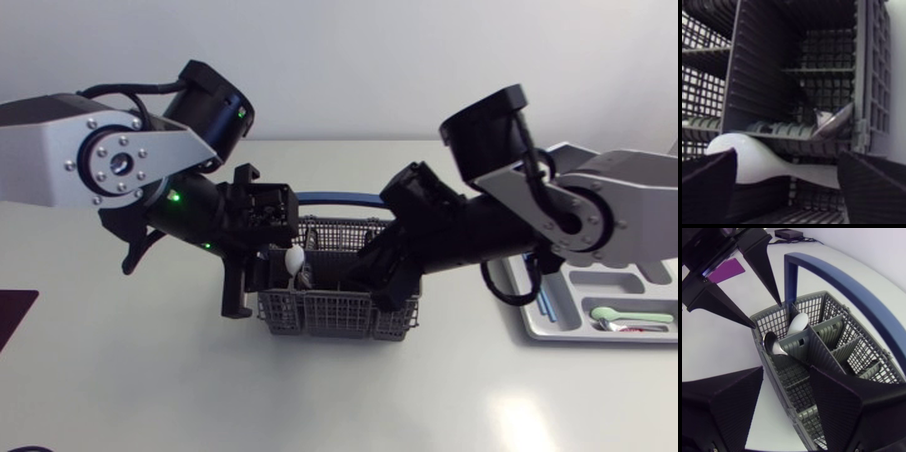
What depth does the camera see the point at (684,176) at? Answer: Approx. 2.6 inches
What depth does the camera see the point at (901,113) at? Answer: Approx. 9.7 inches
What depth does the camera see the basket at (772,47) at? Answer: Approx. 8.4 inches
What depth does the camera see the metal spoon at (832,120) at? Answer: Approx. 5.8 inches
